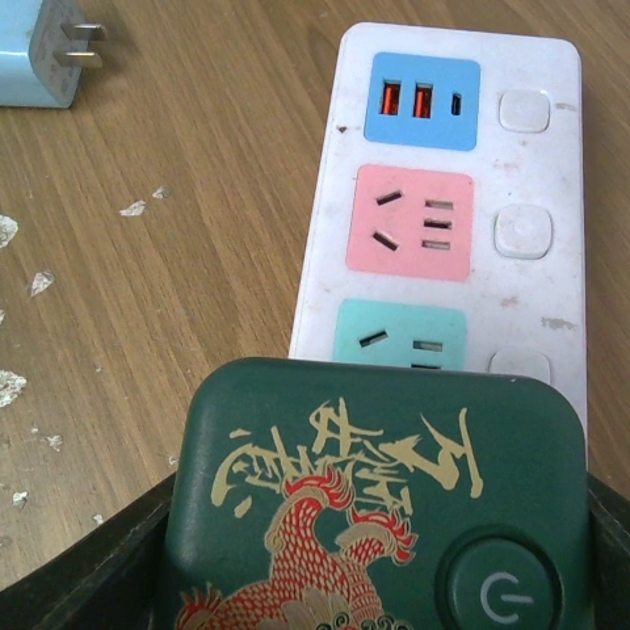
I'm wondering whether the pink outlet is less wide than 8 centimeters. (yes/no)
yes
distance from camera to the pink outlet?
14.4 centimeters
